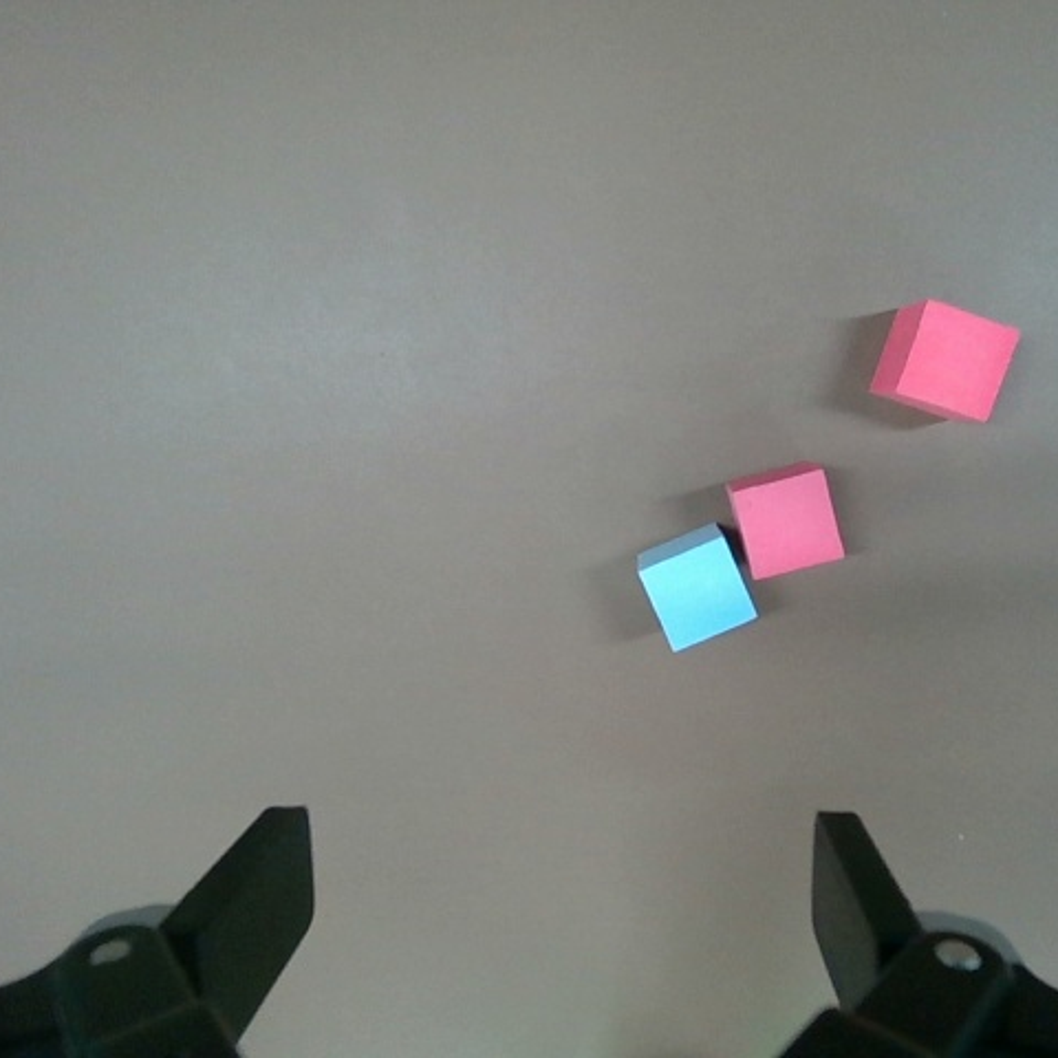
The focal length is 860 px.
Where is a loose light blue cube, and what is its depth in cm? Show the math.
Position in the image: (697, 594)
Opposite edges: (651, 605), (743, 567)
Span in the image = √((743 − 651)² + (605 − 567)²) = 100 px
Real span ≈ 6.4 cm
Depth = focal length × real span ÷ span in the image = 860 × 6.4 ÷ 100 = 55.0 cm
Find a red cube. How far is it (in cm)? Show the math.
Position in the image: (785, 521)
Opposite edges: (773, 472), (799, 570)
Span in the image = √((799 − 773)² + (570 − 472)²) = 101 px
Real span ≈ 6.5 cm
Depth = focal length × real span ÷ span in the image = 860 × 6.5 ÷ 101 = 55.3 cm
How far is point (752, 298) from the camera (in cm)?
58.3
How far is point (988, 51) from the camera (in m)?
0.55
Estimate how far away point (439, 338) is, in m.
0.59
